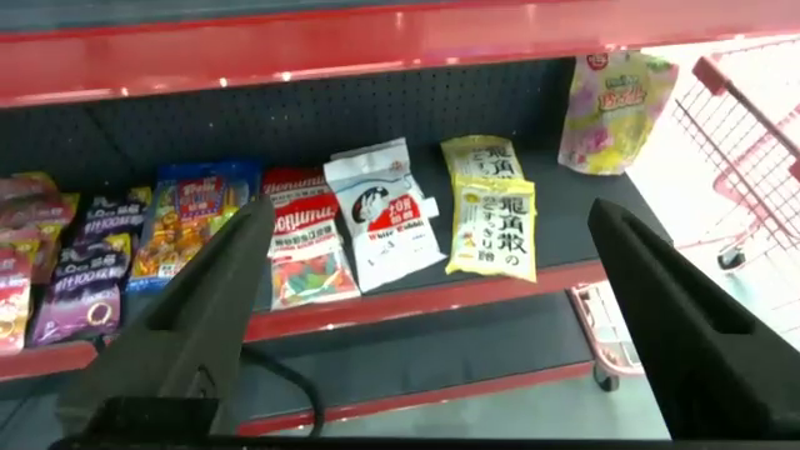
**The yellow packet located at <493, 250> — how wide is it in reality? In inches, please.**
5.0in.

